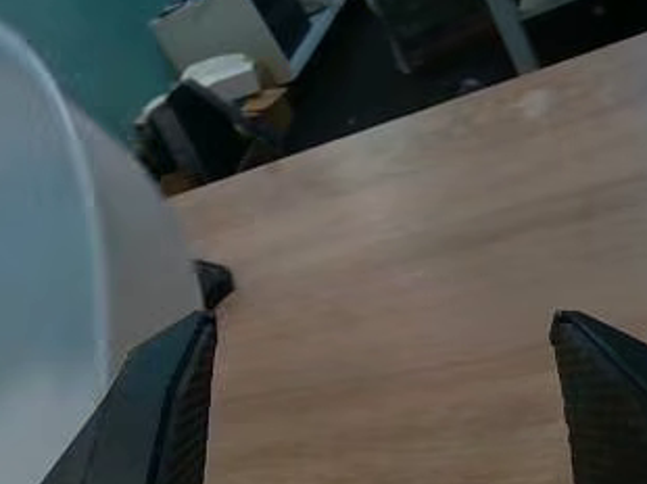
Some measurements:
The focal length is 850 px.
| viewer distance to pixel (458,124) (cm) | 46.0 |
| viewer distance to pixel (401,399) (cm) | 31.8 |
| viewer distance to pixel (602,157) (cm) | 36.8 |
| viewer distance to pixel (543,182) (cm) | 37.8 |
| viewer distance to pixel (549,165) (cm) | 38.5 |
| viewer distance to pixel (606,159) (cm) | 36.5 |
